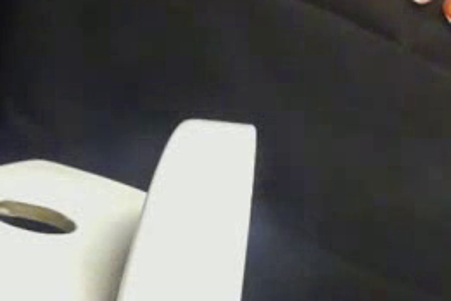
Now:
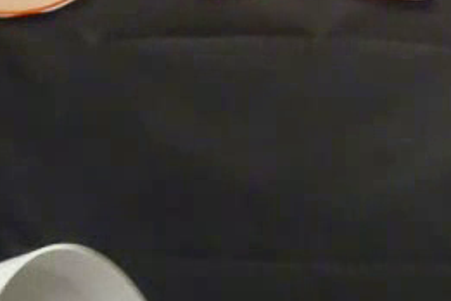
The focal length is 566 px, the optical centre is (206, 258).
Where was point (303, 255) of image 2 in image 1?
[286, 232]
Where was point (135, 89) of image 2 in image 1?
[213, 21]
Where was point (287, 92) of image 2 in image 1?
[349, 81]
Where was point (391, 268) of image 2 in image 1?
[358, 274]
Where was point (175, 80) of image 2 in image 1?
[254, 28]
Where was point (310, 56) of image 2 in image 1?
[385, 58]
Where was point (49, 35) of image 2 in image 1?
out of view
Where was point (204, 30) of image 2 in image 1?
out of view
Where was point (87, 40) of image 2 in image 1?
out of view
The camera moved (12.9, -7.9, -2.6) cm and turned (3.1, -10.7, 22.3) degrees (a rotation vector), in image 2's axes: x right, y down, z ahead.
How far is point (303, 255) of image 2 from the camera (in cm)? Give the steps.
In image 1: (286, 232)
Lens distortion: too large to triangulate
Depth ≈ 97.7 cm
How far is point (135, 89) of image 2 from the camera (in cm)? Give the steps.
In image 1: (213, 21)
Lens distortion: too large to triangulate
Depth ≈ 92.4 cm
